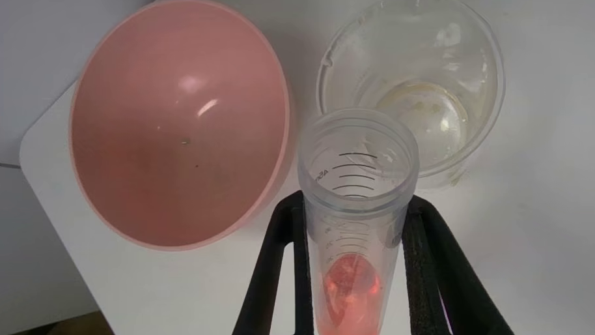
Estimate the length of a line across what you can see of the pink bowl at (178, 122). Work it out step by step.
Actual size ~ 14.2 cm
Edge pixels: (69, 124), (290, 124)
Size in pixels = 290 - 69 = 221 px
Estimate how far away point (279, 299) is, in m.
0.315
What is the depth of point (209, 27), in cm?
25.9
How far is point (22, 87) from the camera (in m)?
0.328
